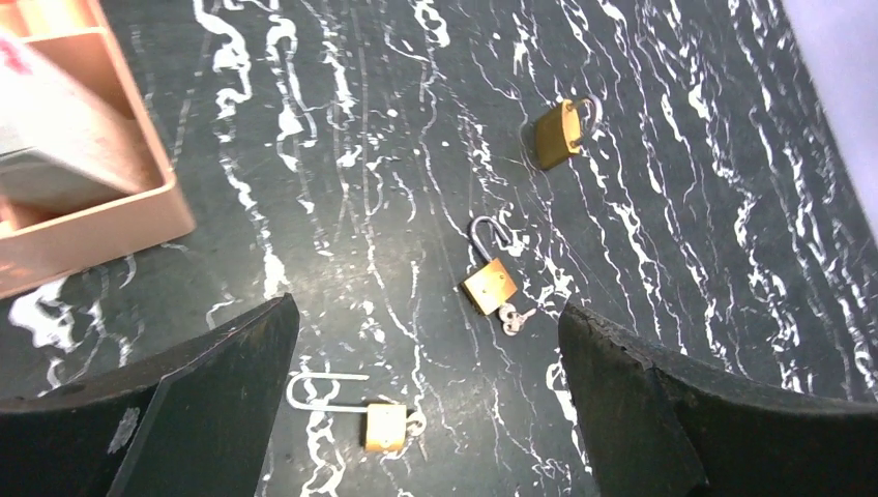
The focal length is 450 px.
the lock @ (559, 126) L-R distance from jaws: 10.9cm to the right
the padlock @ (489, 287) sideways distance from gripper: 4.7cm to the right
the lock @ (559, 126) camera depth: 36.9cm
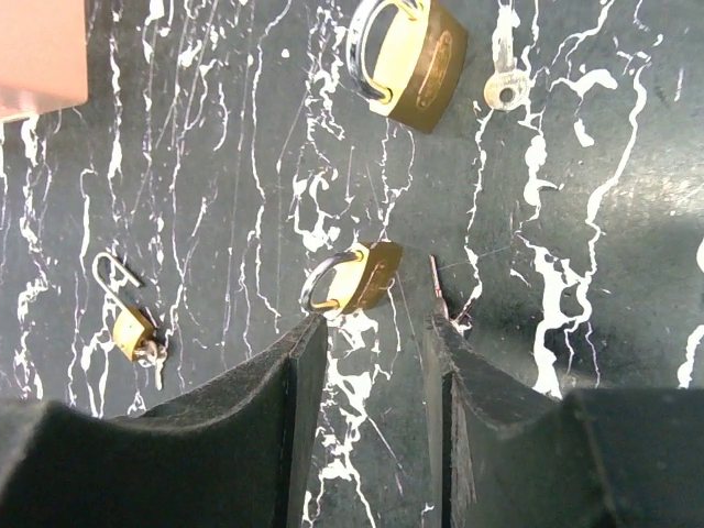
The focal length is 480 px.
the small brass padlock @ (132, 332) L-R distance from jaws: 17.3cm to the left
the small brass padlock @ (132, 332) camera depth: 32.7cm
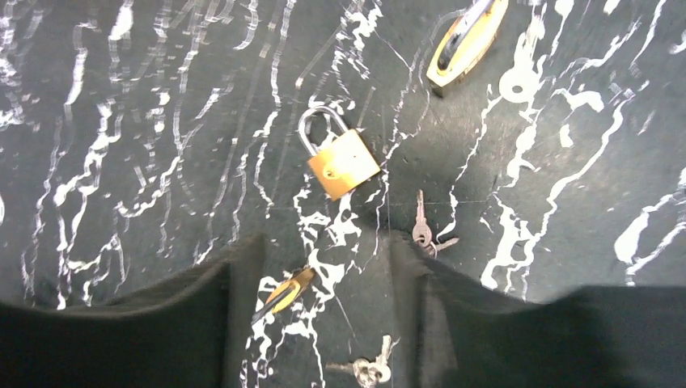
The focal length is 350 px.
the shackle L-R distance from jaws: 0.7cm to the left
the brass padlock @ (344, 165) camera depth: 21.7cm
